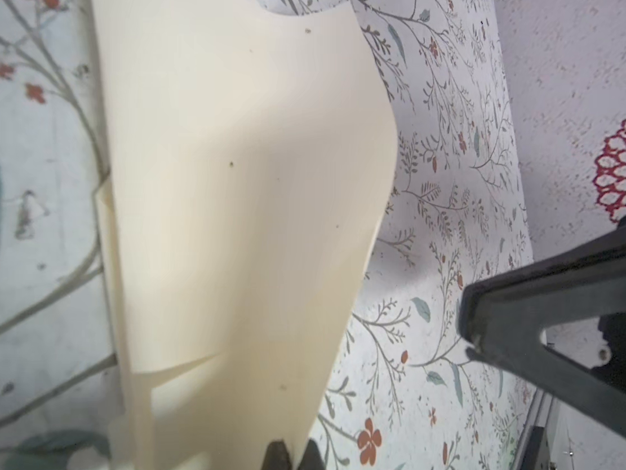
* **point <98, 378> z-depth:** 8 centimetres
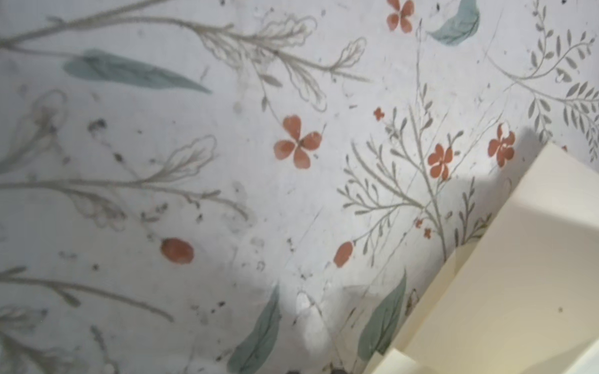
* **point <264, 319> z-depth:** 10 centimetres
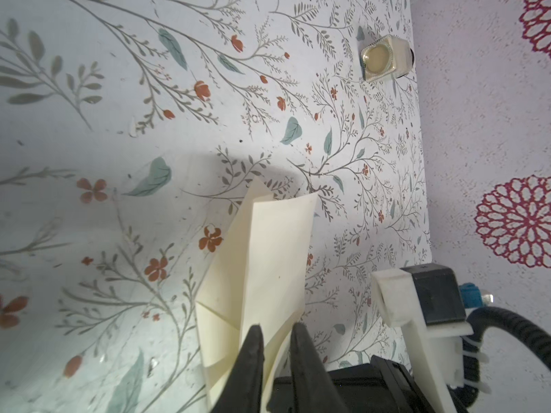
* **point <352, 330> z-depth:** 28 centimetres
